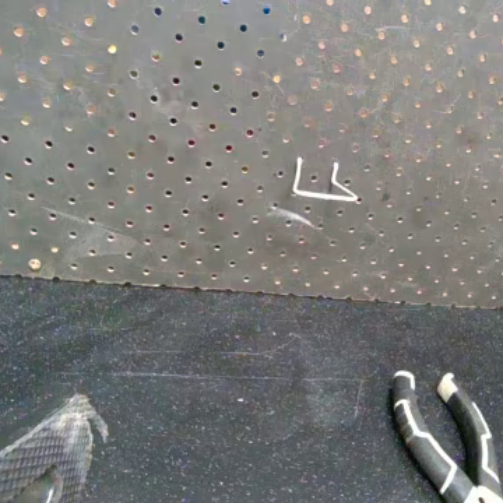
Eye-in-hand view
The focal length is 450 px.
Q1. Is the pegboard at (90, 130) on the gripper's right or left side?
(a) right (b) left
A1. b

Q2. left or right of the gripper, the pliers?
(a) left (b) right
A2. b

Q3. The pegboard: does the gripper go up or down in its camera picture to point straight at it?
(a) up (b) down
A3. a

Q4. The pliers: how far above or below the gripper axis, as the wrist camera sees it?
(a) 14.8 cm down (b) 14.8 cm up
A4. a

Q5. From the fingertips, how far forward (along the gripper axis) is the pegboard?
(a) 21.9 cm (b) 37.8 cm (c) 12.7 cm
A5. a

